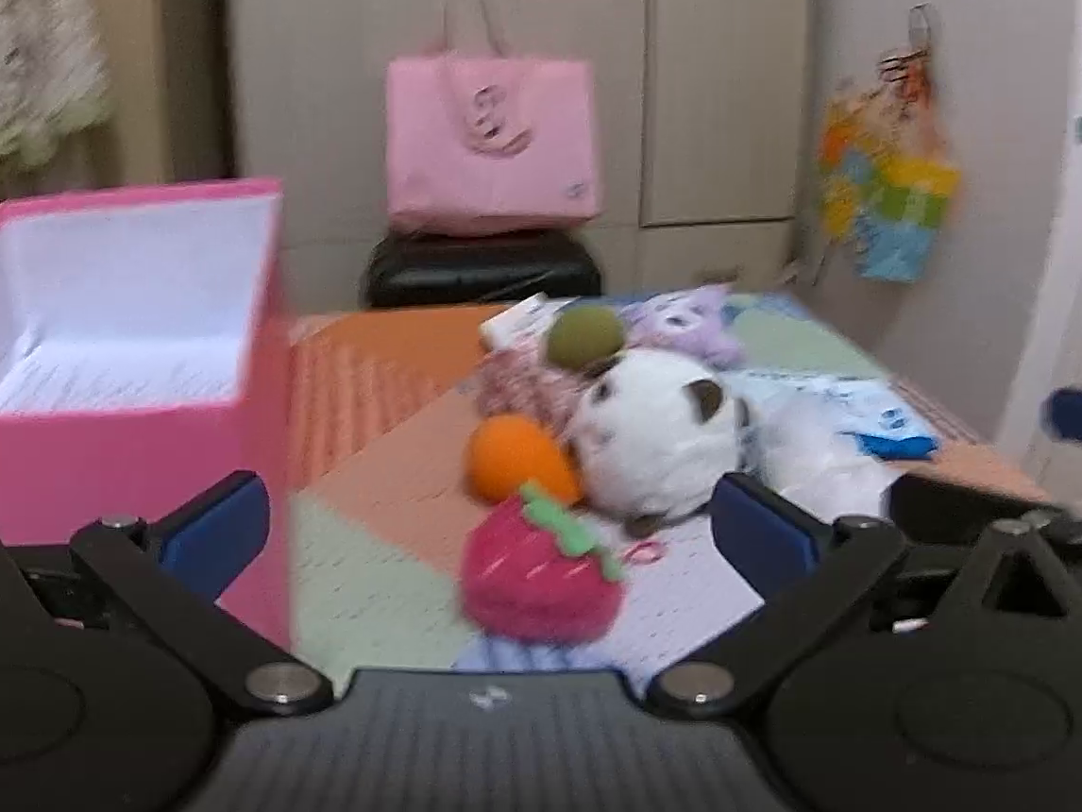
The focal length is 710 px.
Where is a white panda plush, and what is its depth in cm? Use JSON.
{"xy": [658, 428], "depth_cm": 27.3}
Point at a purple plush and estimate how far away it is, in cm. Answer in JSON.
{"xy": [690, 321], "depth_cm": 41.0}
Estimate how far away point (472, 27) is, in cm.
107.6
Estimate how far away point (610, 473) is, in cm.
28.1
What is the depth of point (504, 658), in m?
0.225
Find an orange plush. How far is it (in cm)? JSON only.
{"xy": [512, 448], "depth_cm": 29.8}
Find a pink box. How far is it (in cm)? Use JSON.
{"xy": [81, 359], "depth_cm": 41.6}
